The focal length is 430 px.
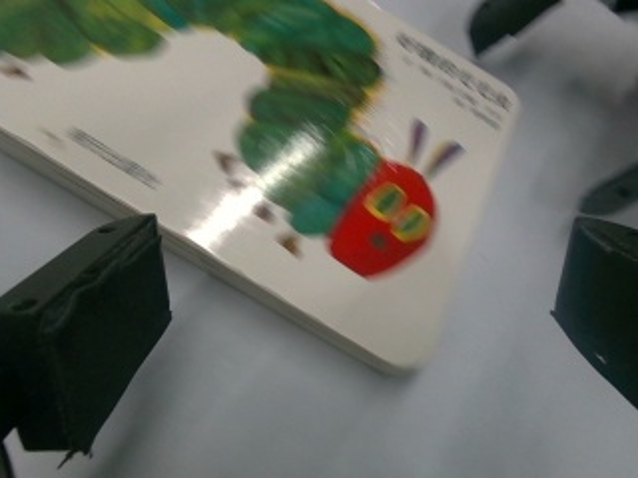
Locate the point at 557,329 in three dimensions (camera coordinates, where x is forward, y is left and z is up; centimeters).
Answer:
(13.8, -7.8, -3.0)

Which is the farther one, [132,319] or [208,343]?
[208,343]

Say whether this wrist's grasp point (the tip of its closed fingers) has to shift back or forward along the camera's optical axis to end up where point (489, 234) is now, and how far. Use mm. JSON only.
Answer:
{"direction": "forward", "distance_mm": 38}

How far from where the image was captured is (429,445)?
11.4 cm

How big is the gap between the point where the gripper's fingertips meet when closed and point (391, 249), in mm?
16

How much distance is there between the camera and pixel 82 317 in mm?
65

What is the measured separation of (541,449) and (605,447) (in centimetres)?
2.2

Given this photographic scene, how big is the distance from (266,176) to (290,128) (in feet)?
0.065

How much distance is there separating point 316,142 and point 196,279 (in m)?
0.055

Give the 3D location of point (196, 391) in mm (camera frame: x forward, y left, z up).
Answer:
(108, 30, -38)

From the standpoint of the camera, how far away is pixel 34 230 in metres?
0.117

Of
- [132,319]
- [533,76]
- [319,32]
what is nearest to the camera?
[132,319]

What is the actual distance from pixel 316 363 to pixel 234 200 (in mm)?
50

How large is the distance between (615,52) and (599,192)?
5.05 inches

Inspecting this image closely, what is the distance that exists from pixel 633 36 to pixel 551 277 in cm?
17.8

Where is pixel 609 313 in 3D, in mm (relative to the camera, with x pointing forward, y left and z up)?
(76, -53, -14)

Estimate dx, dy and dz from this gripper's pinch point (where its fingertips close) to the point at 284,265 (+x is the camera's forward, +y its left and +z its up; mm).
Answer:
(5, 23, -5)

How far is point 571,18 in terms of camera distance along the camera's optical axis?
224mm

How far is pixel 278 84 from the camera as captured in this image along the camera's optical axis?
0.467ft

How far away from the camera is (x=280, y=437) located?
0.352 ft

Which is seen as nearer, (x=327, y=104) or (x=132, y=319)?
(x=132, y=319)

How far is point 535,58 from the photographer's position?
0.201m

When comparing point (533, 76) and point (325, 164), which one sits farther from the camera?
point (533, 76)

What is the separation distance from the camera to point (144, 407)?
0.104m

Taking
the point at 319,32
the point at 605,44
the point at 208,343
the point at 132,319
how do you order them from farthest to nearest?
the point at 605,44 → the point at 319,32 → the point at 208,343 → the point at 132,319

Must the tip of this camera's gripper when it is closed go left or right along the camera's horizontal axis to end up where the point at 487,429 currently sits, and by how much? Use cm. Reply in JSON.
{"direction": "right", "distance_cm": 3.3}

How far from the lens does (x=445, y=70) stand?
0.167 metres
